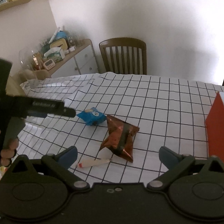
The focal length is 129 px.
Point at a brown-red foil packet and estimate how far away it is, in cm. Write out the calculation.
Position in the image: (120, 139)
Edge pixels: (116, 155), (123, 120)
Size in pixels = √((123 − 116)² + (155 − 120)²) = 36 px
True size ≈ 8.1 cm
Distance from the camera = focal length × true size / size in pixels = 129 × 8.1 / 36 = 29.0 cm
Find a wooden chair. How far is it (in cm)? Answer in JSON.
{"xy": [124, 55], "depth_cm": 103.6}
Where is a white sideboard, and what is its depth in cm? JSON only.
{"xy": [70, 58], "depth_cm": 81.7}
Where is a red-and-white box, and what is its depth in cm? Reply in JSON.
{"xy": [221, 138], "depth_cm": 19.2}
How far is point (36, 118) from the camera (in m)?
0.437
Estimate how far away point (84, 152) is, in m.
0.310
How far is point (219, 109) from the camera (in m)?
0.218
